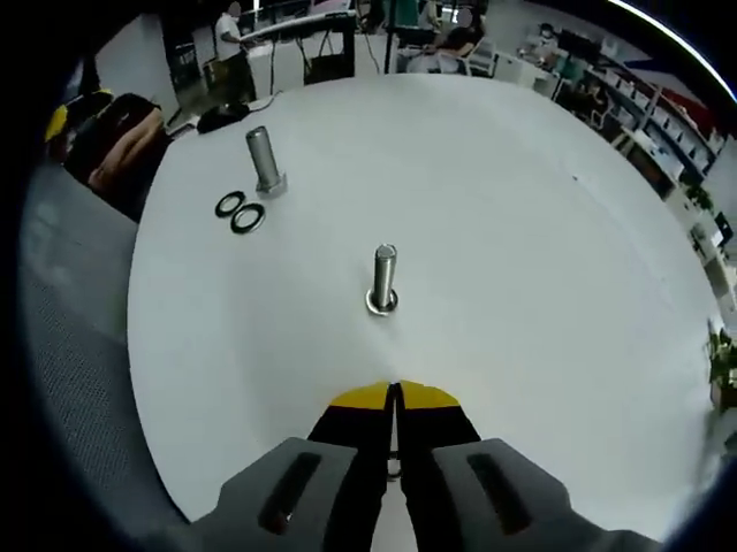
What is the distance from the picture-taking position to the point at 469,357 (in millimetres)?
144

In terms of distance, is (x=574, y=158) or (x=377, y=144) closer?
(x=377, y=144)

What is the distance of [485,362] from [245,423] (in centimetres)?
15.9

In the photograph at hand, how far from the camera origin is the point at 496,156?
0.267 metres

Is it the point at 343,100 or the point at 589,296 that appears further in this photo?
the point at 343,100

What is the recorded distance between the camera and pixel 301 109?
1.050 feet

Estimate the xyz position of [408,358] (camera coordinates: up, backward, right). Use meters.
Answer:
(-0.051, -0.143, 0.015)

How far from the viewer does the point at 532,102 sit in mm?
486

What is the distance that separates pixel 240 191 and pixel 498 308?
0.261 meters

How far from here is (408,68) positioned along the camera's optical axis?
57.76 inches

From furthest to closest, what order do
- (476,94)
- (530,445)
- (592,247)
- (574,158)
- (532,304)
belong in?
(476,94), (574,158), (592,247), (532,304), (530,445)

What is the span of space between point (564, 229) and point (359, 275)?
0.734 feet

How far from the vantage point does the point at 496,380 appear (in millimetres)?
136

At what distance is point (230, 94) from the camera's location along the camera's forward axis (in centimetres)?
217.1

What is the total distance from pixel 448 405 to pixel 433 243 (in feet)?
0.418

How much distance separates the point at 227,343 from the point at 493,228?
233 mm

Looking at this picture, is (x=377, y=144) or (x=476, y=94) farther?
(x=476, y=94)

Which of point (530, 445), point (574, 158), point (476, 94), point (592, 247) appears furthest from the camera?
point (476, 94)

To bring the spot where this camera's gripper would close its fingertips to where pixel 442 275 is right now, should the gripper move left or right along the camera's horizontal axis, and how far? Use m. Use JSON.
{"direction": "right", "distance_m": 0.031}

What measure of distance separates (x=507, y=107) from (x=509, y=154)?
0.270 m

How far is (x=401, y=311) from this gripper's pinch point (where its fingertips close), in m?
0.044

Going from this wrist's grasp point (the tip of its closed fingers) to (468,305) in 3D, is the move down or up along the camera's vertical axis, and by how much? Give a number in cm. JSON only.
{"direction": "up", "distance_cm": 3.4}

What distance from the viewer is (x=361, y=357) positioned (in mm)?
142

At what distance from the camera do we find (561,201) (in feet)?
0.773

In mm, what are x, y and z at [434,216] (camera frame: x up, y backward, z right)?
(50, -202, 43)

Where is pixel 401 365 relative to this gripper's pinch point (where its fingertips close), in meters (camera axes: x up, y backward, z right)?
(0.001, -0.013, -0.001)

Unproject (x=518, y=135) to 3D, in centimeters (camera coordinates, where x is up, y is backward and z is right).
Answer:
(23.9, -32.0, 23.0)
